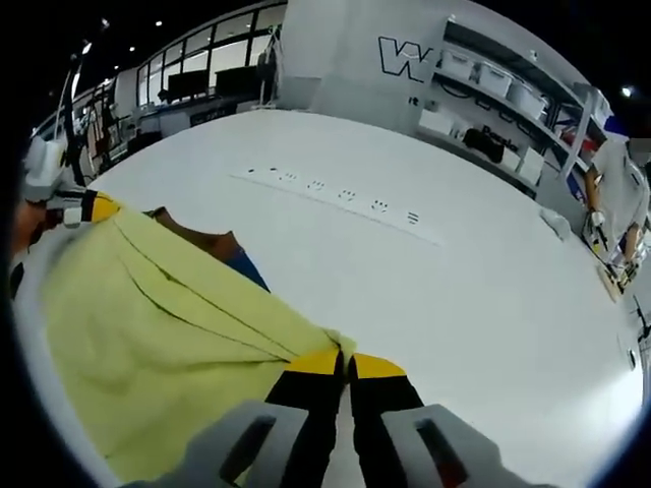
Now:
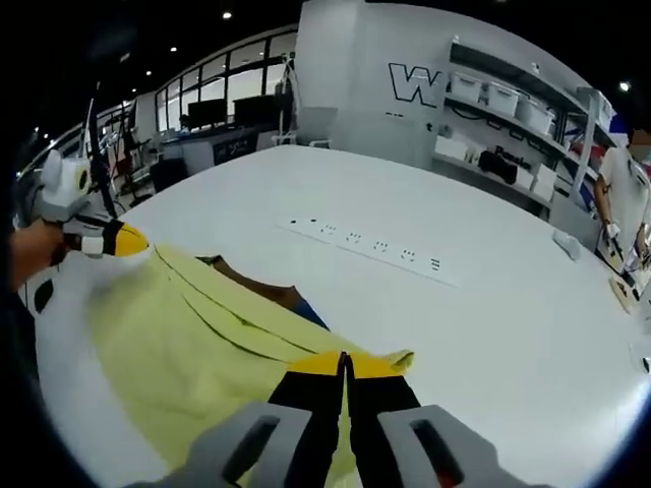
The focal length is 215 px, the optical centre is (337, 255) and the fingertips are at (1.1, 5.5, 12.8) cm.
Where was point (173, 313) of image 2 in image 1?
[107, 274]
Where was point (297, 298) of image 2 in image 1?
[233, 246]
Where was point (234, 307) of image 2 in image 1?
[162, 260]
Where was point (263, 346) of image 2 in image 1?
[183, 305]
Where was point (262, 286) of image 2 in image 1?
[200, 236]
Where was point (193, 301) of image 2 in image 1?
[127, 258]
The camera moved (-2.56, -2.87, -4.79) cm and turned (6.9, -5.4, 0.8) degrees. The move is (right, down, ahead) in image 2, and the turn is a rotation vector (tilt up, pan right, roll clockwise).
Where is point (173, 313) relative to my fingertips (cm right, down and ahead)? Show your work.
In image 1: (107, 274)
Lens distortion: too large to triangulate
Estimated depth: about 17.4 cm
Right of the camera: about -17.5 cm
Down from the camera: about 6.3 cm
From the fingertips = (right, down, depth) - fingertips = (-17.5, 6.3, 17.4) - (1.1, 5.5, 12.8) = (-18.6, 0.8, 4.6) cm
Between the fingers? no
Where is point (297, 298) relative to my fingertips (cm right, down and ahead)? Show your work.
In image 1: (233, 246)
Lens distortion: too large to triangulate
Estimated depth: about 20.5 cm
Right of the camera = (x - centre x) * depth / focal length = (297 - 337) * 20.5 / 215 = -3.8 cm
Down from the camera = (y - centre y) * depth / focal length = (298 - 255) * 20.5 / 215 = 4.1 cm
From the fingertips = (right, down, depth) - fingertips = (-3.8, 4.1, 20.5) - (1.1, 5.5, 12.8) = (-4.9, -1.4, 7.7) cm
Between the fingers? no
